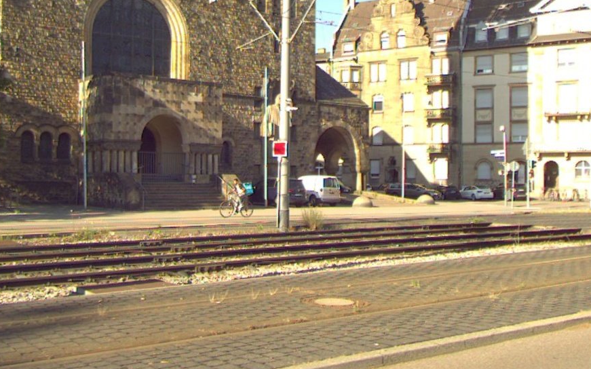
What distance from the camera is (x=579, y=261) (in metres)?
12.0

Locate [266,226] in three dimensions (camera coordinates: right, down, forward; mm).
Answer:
(-889, 1186, 19697)

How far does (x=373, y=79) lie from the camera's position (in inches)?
3103

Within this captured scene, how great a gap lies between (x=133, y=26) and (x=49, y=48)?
584 cm

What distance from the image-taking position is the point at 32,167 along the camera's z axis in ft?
114

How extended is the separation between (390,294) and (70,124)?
31240mm

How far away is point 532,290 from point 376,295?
79.9 inches

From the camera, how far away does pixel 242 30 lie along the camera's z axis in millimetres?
43668

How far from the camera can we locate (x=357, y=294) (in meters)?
8.25

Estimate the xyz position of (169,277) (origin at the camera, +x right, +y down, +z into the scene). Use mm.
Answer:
(-2040, 1433, 10616)

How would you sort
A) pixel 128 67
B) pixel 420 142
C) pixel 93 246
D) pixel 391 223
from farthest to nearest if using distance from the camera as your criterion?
1. pixel 420 142
2. pixel 128 67
3. pixel 391 223
4. pixel 93 246

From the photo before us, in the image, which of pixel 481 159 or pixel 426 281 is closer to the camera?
pixel 426 281

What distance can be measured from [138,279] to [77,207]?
22398mm

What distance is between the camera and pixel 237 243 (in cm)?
1562

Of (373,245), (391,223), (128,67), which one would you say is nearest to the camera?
(373,245)

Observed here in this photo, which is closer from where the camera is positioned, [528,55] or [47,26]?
[47,26]

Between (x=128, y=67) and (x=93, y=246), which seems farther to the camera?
(x=128, y=67)

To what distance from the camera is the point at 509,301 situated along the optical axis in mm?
7996

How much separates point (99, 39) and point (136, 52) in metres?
2.49

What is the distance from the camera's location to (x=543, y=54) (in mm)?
71491

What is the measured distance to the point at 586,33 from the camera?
6932 cm

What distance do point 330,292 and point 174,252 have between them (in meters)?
5.17

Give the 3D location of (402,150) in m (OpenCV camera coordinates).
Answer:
(11.81, -3.76, 77.50)
